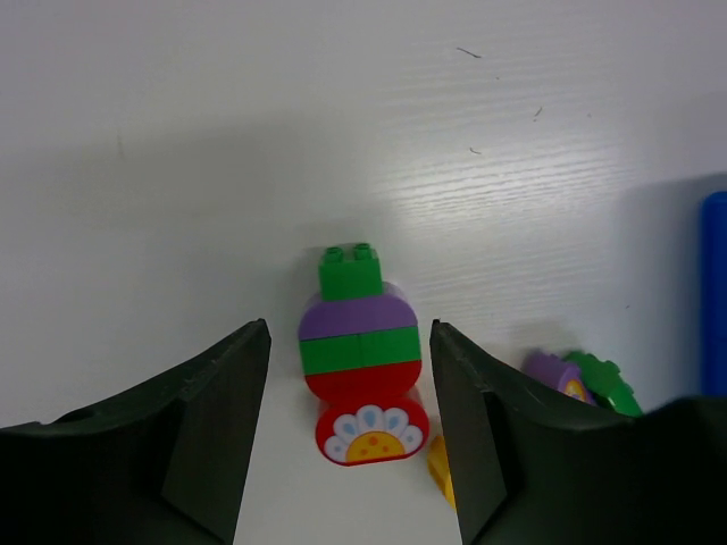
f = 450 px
Please check if the fingers are aligned to the green lego at pixel (x=349, y=277) within 3.7 centimeters. Return a boolean.
Answer:
false
How much farther forward along the approach axis is the purple lego at pixel (x=387, y=311) than the fingertips? In cm, please.
Answer:
about 4.9 centimeters
How far must I push the gripper forward so the fingertips line up with the green lego at pixel (x=349, y=277)? In cm, please.
Answer:
about 6.1 centimeters
Check whether the purple lego at pixel (x=387, y=311) lies right of the TCP. Return a boolean.
Answer:
true
